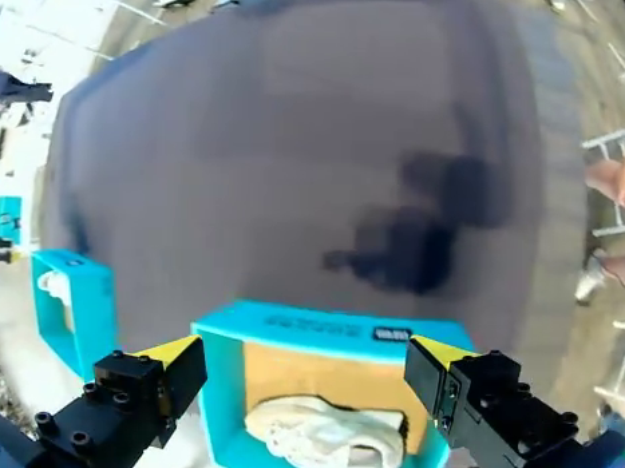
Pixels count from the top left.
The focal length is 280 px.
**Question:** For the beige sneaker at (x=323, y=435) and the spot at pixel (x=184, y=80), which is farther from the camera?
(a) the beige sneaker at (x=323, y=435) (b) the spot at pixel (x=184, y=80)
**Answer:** b

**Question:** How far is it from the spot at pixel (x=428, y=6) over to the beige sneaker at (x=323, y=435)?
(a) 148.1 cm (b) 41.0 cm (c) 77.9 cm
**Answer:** c

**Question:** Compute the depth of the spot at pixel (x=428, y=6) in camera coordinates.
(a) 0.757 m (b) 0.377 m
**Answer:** b

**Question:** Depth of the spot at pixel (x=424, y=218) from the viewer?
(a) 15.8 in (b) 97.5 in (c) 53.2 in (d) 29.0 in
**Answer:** a

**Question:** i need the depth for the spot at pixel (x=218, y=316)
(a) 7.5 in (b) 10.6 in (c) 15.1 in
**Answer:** c

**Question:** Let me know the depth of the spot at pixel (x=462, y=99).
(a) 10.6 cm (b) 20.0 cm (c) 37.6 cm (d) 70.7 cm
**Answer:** c

